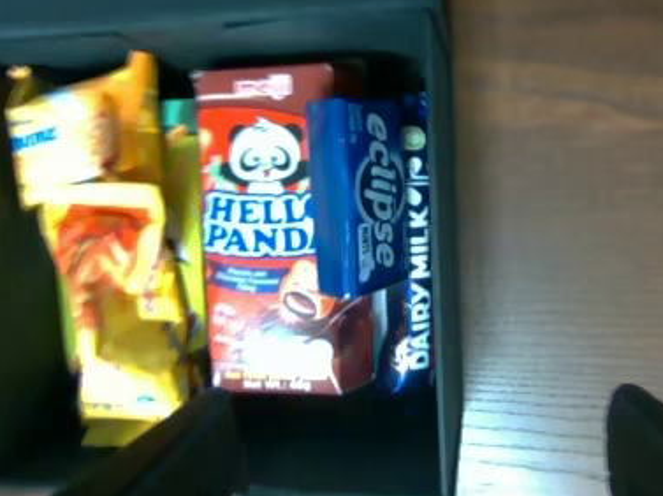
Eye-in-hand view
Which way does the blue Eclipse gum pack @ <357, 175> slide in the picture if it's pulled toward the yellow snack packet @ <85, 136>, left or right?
left
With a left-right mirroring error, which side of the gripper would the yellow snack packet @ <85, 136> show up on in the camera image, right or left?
right
